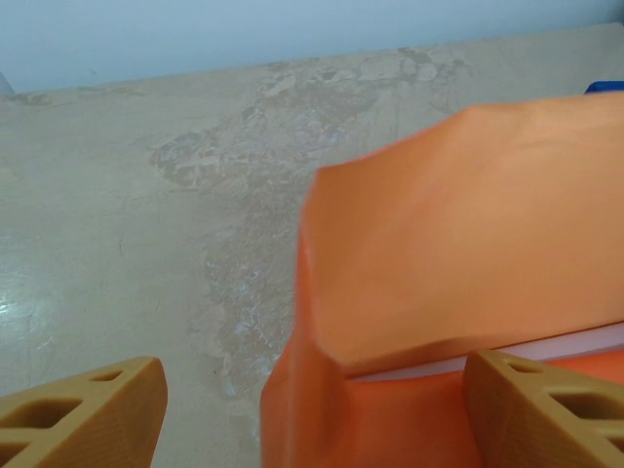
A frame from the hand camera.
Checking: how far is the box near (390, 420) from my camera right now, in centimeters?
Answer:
8.9 cm
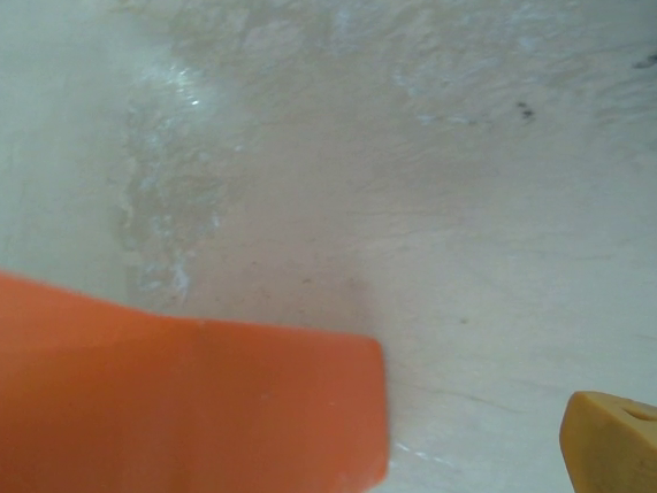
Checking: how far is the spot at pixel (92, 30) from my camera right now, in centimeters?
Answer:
34.7 cm
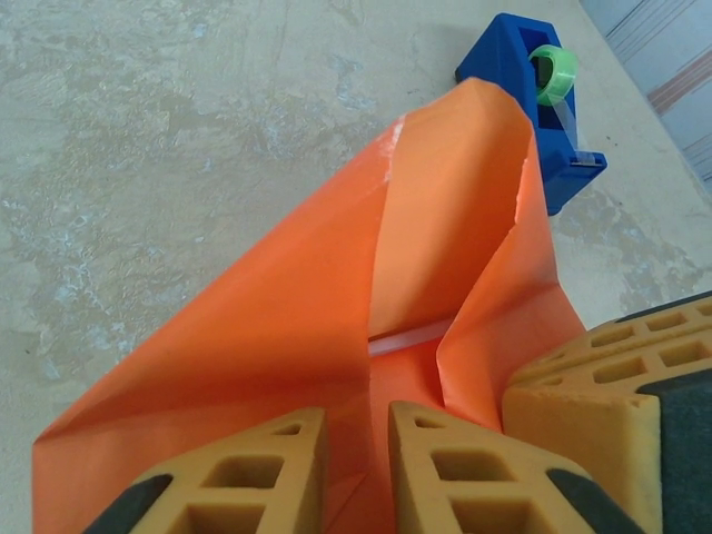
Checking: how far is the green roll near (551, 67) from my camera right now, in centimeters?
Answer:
32.6 cm
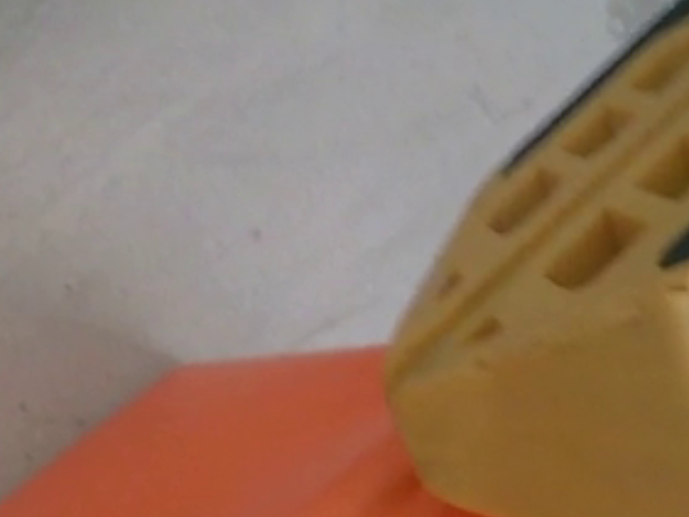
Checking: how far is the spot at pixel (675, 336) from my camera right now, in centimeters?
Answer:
8.7 cm
